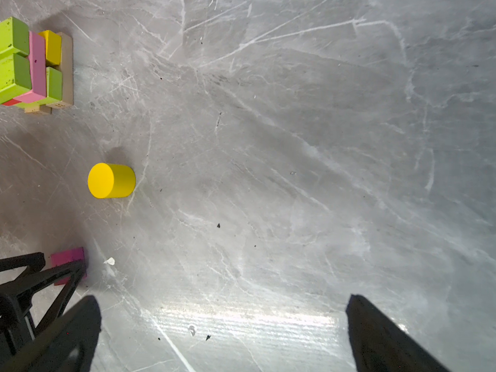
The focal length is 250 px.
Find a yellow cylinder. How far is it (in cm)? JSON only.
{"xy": [112, 178], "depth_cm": 22.2}
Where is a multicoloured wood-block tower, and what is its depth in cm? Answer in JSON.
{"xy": [22, 62], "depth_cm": 23.9}
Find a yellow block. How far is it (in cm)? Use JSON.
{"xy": [52, 40], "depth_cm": 26.7}
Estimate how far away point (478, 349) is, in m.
0.158
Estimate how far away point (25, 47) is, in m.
0.243
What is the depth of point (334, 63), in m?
0.198
